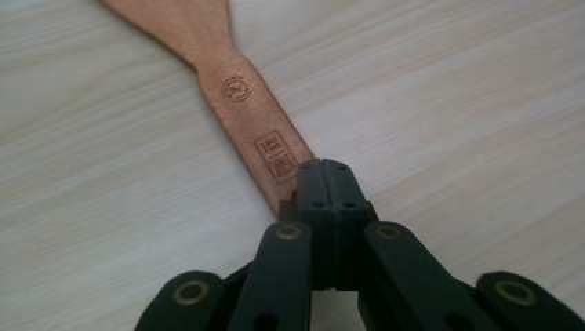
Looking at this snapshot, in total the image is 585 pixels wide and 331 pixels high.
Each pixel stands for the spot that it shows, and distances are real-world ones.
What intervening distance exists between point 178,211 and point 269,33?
0.09 m

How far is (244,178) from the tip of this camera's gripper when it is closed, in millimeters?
31

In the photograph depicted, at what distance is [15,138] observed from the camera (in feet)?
0.40

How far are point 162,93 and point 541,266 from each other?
17.2 centimetres

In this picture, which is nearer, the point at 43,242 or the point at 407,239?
the point at 407,239

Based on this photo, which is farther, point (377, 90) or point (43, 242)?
point (377, 90)

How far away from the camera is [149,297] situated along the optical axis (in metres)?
0.11

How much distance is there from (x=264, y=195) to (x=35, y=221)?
0.287 ft

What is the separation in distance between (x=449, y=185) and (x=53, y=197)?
15.9 cm

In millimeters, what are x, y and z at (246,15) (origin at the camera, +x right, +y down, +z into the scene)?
(-22, -74, 147)

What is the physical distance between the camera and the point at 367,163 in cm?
12.6

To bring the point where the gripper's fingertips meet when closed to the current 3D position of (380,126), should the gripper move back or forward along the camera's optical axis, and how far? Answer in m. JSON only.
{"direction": "forward", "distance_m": 0.019}

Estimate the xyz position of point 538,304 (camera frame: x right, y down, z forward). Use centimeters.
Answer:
(4.3, 2.4, 5.1)

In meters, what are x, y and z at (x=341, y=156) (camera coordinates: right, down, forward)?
(0.021, -0.004, 0.127)

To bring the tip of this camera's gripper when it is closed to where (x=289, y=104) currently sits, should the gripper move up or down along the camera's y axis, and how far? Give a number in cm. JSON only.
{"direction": "up", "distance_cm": 3.4}

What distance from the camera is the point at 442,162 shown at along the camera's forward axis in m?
0.13

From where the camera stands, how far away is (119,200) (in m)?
0.12

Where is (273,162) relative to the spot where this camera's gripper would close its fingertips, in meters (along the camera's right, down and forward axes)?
(-0.017, -0.008, 0.004)

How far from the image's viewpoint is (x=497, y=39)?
15.1 cm

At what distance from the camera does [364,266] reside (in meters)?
0.07

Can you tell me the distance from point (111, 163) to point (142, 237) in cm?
3.4

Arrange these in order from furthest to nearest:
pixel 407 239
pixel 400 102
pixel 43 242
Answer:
pixel 400 102 > pixel 43 242 > pixel 407 239

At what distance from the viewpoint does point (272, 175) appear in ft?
0.38

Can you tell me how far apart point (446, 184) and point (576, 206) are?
0.06 metres

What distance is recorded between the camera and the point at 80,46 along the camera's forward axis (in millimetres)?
138

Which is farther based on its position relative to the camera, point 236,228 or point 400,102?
point 400,102

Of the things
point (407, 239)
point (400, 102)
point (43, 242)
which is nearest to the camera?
point (407, 239)
